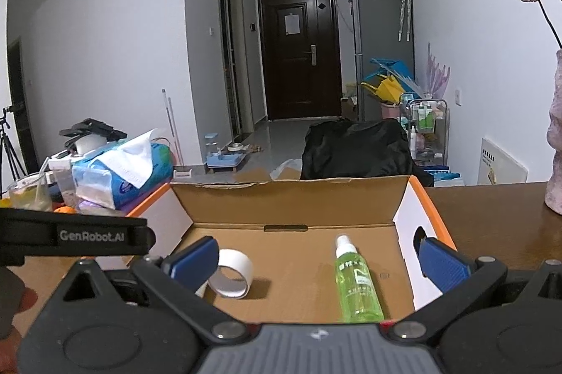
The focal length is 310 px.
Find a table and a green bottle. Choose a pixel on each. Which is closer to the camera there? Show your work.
Table: at (507, 232), depth ≈ 34.5 cm
Green bottle: at (357, 282), depth ≈ 25.2 cm
Comparison: 25.2 < 34.5
Closer: green bottle
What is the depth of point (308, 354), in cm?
4.9
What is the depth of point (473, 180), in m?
1.44
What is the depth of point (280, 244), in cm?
37.1
